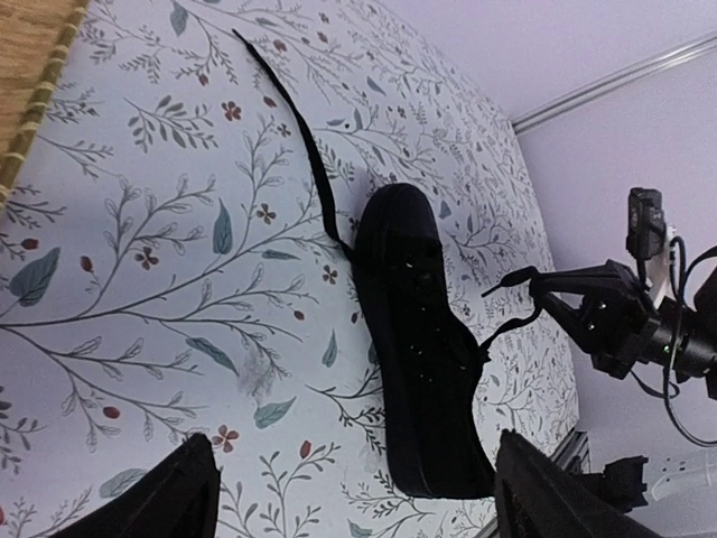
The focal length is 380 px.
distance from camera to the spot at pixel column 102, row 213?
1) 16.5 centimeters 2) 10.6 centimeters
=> 1) 16.5 centimeters
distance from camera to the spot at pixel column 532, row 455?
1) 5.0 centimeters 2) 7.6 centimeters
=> 2) 7.6 centimeters
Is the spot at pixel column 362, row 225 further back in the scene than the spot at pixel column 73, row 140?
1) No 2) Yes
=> 2) Yes
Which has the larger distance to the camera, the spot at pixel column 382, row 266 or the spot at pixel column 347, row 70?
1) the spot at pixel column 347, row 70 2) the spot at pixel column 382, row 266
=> 1) the spot at pixel column 347, row 70
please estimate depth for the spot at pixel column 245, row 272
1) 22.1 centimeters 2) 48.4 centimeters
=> 1) 22.1 centimeters
